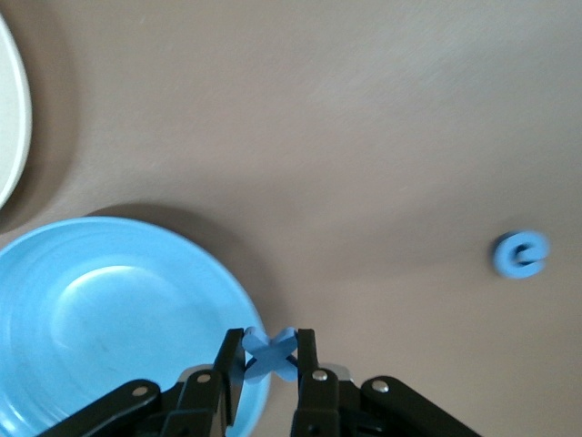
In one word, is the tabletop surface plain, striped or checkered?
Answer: Plain
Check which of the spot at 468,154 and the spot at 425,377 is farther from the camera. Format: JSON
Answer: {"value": "spot at 425,377"}
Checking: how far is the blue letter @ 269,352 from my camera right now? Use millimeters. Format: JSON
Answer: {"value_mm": 148}
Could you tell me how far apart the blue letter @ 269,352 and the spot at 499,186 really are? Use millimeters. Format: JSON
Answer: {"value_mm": 185}
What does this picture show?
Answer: A black gripper holds a blue X-shaped piece near a blue plate, with another small blue piece and part of a white round object on a plain surface.
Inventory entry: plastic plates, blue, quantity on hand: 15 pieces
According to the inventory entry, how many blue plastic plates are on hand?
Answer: There are 15 pieces on hand.
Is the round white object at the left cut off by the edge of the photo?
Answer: Yes, it's cut off.
